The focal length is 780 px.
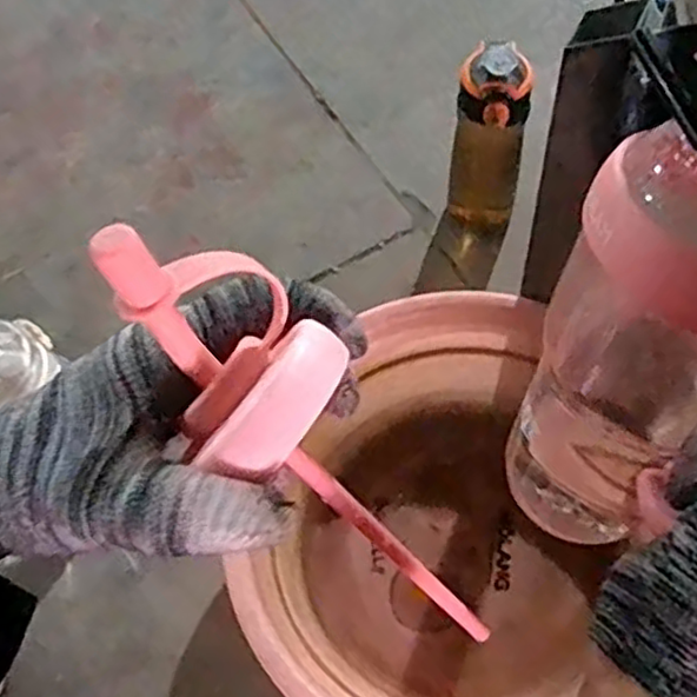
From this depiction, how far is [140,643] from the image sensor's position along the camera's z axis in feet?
2.159

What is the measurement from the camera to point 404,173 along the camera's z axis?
35.14 inches

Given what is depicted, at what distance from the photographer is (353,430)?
2.331 ft

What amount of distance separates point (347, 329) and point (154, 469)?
81mm

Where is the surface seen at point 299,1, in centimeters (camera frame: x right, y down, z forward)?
(-6.3, -46.8, 106.7)

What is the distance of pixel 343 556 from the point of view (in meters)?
0.686

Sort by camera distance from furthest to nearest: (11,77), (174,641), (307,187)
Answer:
(11,77)
(307,187)
(174,641)

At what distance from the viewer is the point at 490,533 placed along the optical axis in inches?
26.25

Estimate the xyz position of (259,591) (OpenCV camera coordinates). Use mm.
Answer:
(-63, 176, 568)

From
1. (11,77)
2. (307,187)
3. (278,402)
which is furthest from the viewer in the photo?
(11,77)

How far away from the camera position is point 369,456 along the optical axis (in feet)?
2.310

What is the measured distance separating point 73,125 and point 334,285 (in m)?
0.377

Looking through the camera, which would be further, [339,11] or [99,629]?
[339,11]

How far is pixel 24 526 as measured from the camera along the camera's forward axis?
238mm

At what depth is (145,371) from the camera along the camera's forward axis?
0.250 metres

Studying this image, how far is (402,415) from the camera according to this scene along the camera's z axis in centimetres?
70.7

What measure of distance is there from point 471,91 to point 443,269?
19.5cm

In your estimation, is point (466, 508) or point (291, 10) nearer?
point (466, 508)

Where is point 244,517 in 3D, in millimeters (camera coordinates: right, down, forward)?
(-29, 47, 220)

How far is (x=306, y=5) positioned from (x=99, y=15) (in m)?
0.268

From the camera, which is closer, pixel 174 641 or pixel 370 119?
pixel 174 641

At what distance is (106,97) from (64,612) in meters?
0.596

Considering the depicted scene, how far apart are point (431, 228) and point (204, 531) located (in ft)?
2.199
